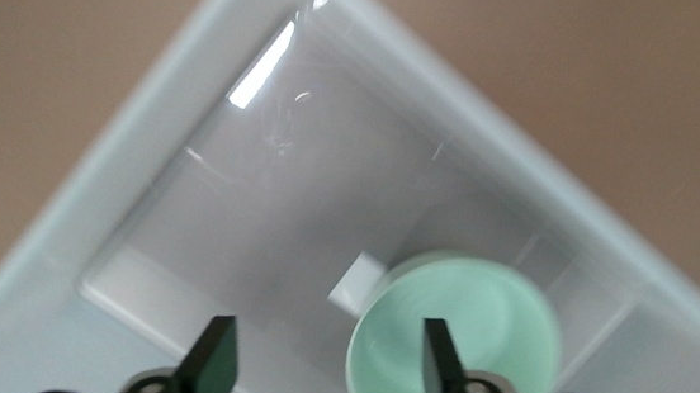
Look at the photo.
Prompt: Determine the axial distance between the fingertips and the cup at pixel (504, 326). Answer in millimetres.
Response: Around 155 millimetres

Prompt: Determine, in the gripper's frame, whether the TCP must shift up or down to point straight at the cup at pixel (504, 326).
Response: Down

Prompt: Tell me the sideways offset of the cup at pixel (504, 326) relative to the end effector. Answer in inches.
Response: 4.1 inches right

